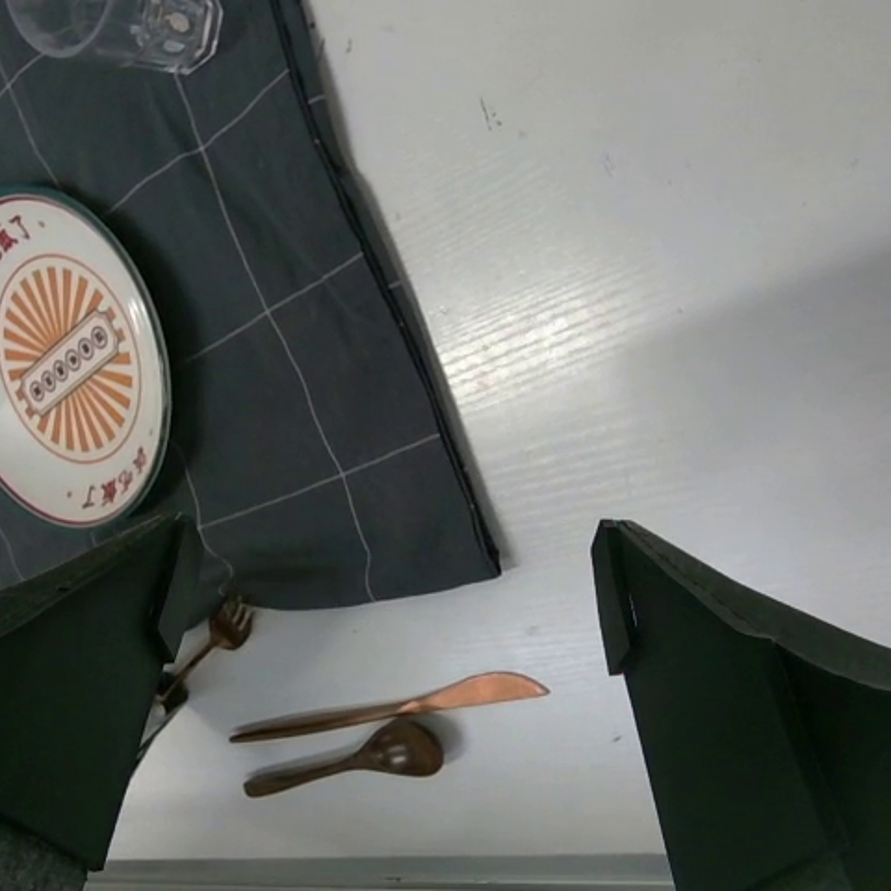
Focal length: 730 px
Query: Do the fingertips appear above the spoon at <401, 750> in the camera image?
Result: yes
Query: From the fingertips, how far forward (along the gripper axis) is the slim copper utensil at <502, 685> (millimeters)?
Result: ~56 millimeters
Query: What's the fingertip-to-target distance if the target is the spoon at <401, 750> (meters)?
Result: ~0.261 meters
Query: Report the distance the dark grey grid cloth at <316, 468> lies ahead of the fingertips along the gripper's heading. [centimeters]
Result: ~14.5 centimeters
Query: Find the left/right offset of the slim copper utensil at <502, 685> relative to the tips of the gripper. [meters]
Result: 0.045 meters to the right
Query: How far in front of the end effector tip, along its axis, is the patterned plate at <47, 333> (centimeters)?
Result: ~24.4 centimeters
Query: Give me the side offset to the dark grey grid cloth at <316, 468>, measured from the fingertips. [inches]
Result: 1.9 inches to the left
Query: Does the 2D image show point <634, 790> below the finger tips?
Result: yes
